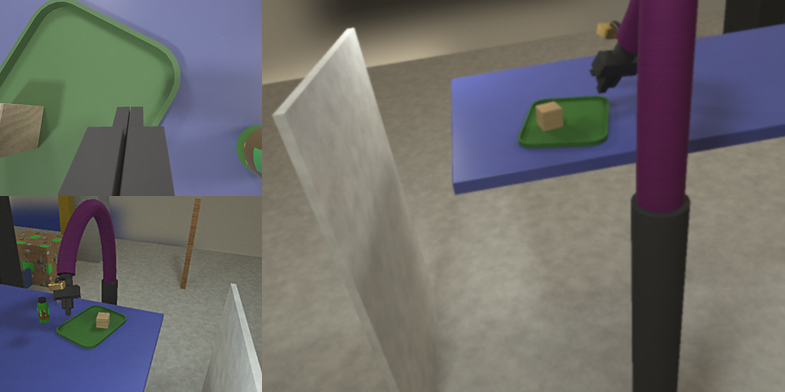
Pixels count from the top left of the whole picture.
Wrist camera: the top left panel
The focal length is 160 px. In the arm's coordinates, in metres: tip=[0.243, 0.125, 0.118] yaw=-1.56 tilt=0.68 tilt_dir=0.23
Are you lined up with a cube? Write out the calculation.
Cube: pixel (11, 129)
Where the gripper would land if lowered vertically: (142, 115)
Error right in the image ≈ -0.114 m
Error up in the image ≈ -0.011 m
Image right, in the arm's axes = (cos(yaw), sin(yaw)) = (cos(-1.56), sin(-1.56)) = (0.011, -1.000)
Image up, in the arm's axes = (-sin(yaw), cos(yaw)) = (1.000, 0.011)
Move = error right × image right + error up × image up = -0.114 × (0.011, -1.000) + (-0.011) × (1.000, 0.011) = (-0.012, 0.114) m
Target = tip + move = (0.243, 0.125) + (-0.012, 0.114) = (0.231, 0.239) m
Length of the move = √((-0.012)² + 0.114²) = 0.115 m
Lined up (within 0.02 m)? 0.115 ≥ 0.02, so no
